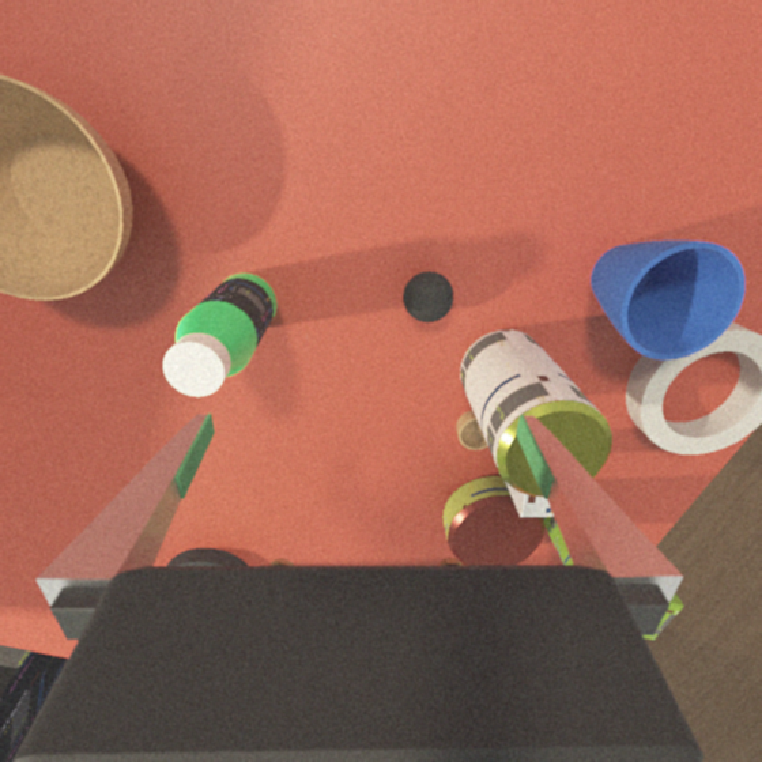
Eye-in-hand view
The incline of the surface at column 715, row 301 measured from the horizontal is 82 deg.
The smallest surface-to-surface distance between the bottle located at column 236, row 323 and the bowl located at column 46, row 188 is 5.1 cm.
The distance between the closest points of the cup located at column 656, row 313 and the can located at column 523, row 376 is 4.0 cm.
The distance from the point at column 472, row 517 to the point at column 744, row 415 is 23.1 cm.
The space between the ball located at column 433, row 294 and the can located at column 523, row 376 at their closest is 3.8 cm.
